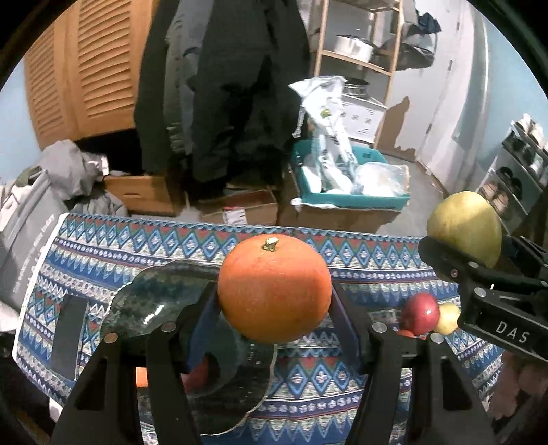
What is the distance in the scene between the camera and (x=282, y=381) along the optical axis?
21.4cm

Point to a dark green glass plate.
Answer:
[154,301]

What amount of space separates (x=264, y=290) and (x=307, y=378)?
0.679 feet

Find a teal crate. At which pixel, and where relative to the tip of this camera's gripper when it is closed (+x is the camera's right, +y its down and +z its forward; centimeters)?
[349, 199], offset (20.0, -11.7, 39.0)

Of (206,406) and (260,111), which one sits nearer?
(206,406)

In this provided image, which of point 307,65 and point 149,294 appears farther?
point 307,65

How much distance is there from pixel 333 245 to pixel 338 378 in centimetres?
22.4

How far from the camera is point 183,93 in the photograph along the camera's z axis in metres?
0.40

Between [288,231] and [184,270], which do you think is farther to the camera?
[288,231]

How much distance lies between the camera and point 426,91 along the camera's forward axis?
3.517ft

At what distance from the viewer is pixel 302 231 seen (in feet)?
1.21

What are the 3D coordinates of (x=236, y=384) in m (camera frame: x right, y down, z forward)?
(-0.047, 0.199, 0.217)

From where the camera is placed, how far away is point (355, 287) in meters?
0.33

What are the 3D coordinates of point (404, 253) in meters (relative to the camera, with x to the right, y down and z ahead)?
(0.275, 0.046, 0.375)

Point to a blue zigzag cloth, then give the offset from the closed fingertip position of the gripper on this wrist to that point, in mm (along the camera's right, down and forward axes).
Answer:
(360, 246), offset (165, -4, 241)

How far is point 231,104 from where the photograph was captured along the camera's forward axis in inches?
16.64

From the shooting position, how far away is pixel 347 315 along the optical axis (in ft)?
0.26

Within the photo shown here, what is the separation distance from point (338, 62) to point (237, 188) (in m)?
0.77

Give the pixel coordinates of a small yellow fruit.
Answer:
[449,318]

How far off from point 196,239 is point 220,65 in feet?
1.25

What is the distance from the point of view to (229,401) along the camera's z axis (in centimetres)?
20.2
